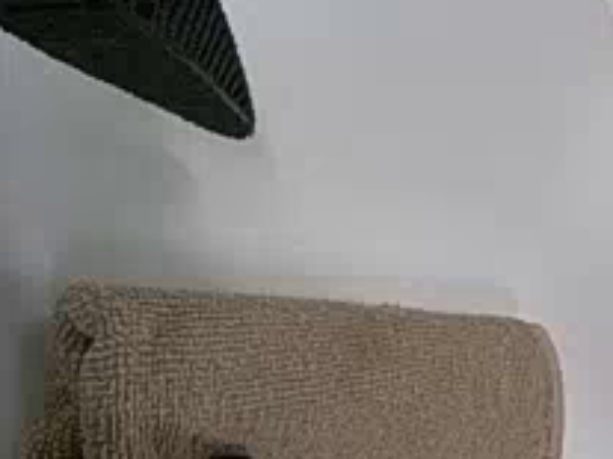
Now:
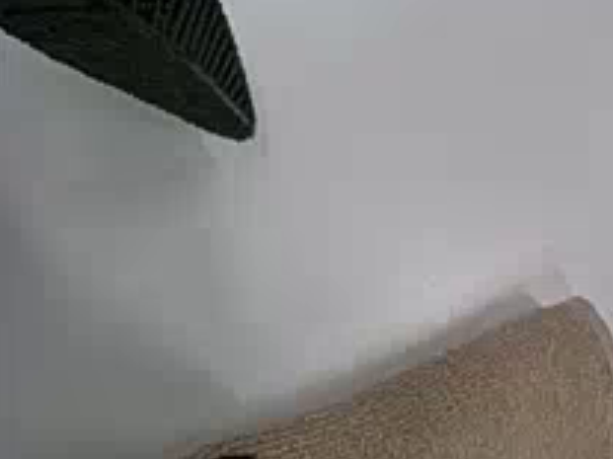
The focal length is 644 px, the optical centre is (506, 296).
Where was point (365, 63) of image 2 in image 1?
hidden
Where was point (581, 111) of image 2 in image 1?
[481, 128]
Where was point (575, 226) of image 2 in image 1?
[479, 254]
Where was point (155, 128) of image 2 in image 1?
out of view
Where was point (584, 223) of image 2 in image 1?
[490, 250]
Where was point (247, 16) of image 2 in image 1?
hidden
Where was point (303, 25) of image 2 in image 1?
hidden
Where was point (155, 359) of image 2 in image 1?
out of view
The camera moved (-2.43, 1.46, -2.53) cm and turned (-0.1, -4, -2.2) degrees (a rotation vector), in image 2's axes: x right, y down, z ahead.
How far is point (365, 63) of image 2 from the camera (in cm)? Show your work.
Same point in image 1: hidden, so can't triangulate
Estimated depth ~ 22.1 cm
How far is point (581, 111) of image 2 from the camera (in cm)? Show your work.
Same point in image 1: (481, 128)
Lens distortion: small
Corrected for the turn = (481, 128) rotated by (0.1, 4, 2.2) degrees = (532, 127)
Disparity in x = 532 - 581 = -49 px
Pixels from centre = 532 - 506 = 26 px
Depth = (focal length * move right - pixels from centre * move ahead) / disparity = (644 * (-2.43) - 26 * (-2.53)) / (-49) = (-1564.92 - (-65.78)) / (-49) = -1499.14 / (-49) = 30.6 cm
